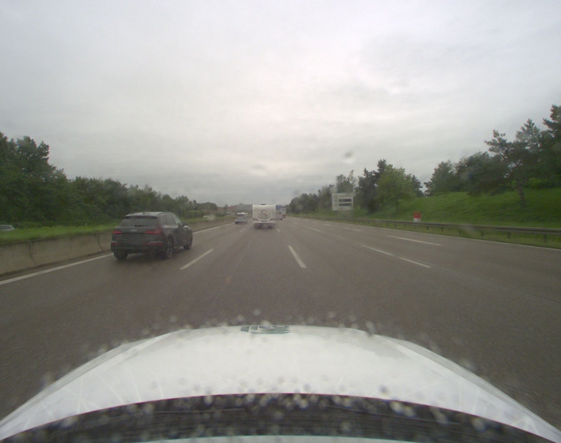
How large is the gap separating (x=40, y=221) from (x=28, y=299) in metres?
54.2

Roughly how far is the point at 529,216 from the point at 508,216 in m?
2.45

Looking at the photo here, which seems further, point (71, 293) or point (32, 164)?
point (32, 164)

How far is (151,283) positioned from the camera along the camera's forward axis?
6.49m

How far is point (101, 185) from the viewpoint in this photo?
6679 centimetres

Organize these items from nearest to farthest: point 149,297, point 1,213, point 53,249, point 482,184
1. point 149,297
2. point 53,249
3. point 482,184
4. point 1,213

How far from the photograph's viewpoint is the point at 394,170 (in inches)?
2184

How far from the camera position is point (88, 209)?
6474 centimetres

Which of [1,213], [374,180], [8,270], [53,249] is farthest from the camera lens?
[374,180]

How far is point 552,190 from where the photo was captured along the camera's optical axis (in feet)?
105

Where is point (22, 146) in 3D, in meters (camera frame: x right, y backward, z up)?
(-42.70, -46.10, 12.19)

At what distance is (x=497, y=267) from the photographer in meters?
8.61

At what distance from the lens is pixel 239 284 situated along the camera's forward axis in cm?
651

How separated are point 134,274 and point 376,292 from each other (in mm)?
5806

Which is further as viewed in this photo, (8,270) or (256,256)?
(256,256)

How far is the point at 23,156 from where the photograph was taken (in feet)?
153

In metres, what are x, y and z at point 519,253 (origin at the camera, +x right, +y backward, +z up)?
(8.51, -11.34, -1.13)

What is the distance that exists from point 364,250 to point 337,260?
290 centimetres

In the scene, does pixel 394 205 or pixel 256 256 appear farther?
pixel 394 205

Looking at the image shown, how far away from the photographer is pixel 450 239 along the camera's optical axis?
1724 cm

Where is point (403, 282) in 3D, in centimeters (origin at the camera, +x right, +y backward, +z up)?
(264, -671, -131)

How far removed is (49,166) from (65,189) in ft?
41.0

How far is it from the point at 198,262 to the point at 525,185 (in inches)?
1654
